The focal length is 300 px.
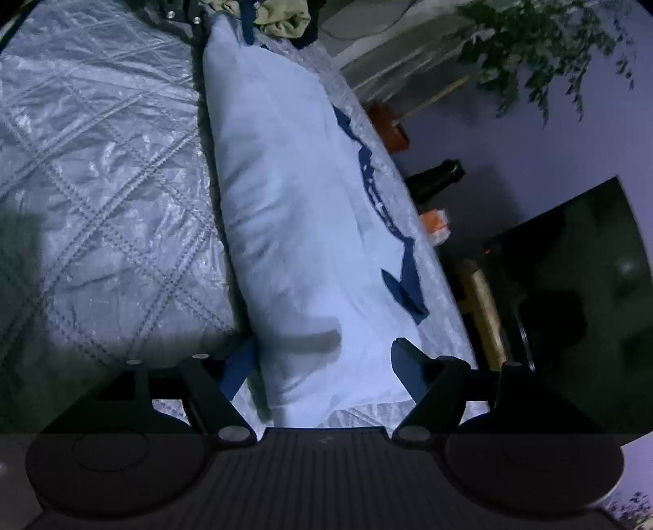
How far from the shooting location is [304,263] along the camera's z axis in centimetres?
17.6

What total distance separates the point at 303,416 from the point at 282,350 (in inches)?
1.62

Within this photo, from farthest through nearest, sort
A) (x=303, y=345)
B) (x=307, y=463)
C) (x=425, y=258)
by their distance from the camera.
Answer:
(x=425, y=258) > (x=303, y=345) > (x=307, y=463)

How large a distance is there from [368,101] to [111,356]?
1.423 metres

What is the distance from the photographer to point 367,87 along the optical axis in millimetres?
1180

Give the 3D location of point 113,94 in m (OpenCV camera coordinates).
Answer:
(-0.170, -0.140, 0.167)

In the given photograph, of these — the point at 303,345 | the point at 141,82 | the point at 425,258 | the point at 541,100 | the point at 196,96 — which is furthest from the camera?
the point at 541,100

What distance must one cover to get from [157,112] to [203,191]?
0.086 m

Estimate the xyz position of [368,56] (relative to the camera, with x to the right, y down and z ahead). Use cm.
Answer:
(19.1, -97.1, 112.7)

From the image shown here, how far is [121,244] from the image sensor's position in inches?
5.88

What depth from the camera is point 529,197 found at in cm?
116.5

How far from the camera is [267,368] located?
0.547ft

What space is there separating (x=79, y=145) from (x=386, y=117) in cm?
112.3

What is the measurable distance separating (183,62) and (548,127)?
5.017 feet

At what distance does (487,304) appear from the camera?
100.8cm

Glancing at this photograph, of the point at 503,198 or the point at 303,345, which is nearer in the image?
the point at 303,345

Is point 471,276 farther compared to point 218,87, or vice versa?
point 471,276

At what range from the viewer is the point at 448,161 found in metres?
1.154

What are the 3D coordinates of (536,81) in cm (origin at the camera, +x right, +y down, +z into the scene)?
(85.6, -77.3, 84.0)

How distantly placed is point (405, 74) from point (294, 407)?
1.414 metres

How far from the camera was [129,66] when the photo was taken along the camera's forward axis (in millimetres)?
185

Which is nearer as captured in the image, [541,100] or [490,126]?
[541,100]

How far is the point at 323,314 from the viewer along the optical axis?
16.9 centimetres
